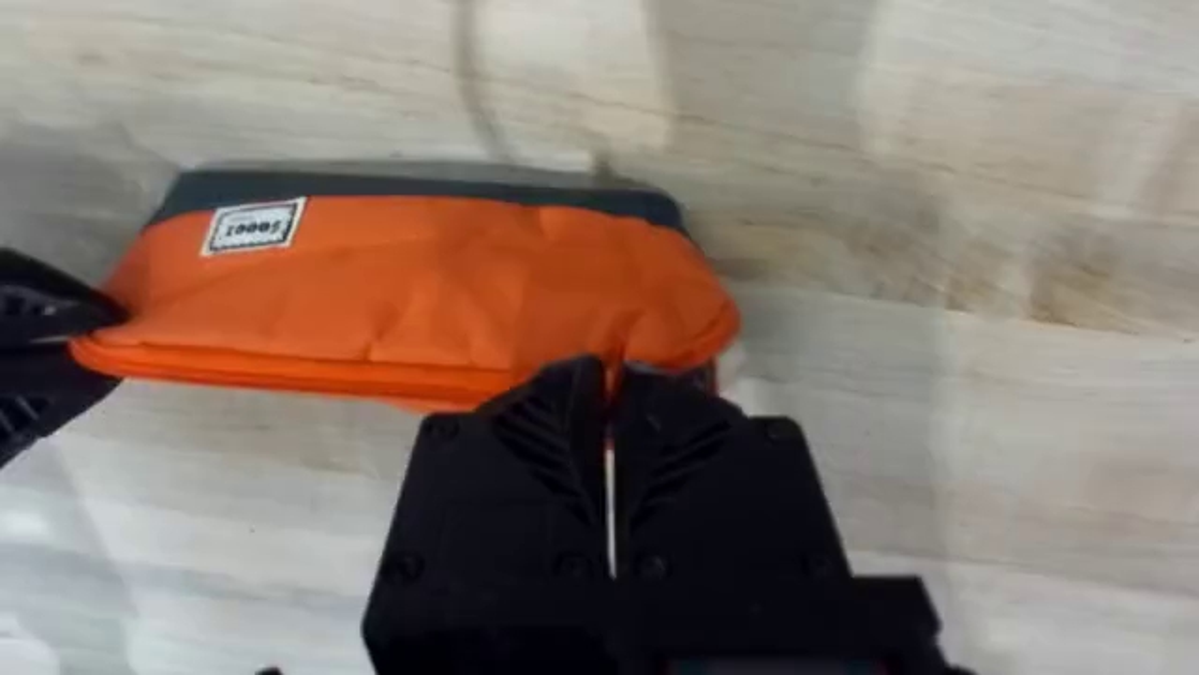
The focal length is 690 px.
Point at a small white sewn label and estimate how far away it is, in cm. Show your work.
Location: (251, 225)
Edge pixels: (208, 232), (299, 221)
Apparent size = √((299 - 208)² + (232 - 221)²) = 92 px
Physical size ≈ 3.5 cm
Distance from the camera = focal length × physical size / apparent size = 690 × 3.5 / 92 = 26.2 cm
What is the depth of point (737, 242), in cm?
27.6
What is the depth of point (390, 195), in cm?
25.3
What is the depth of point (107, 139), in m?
0.28
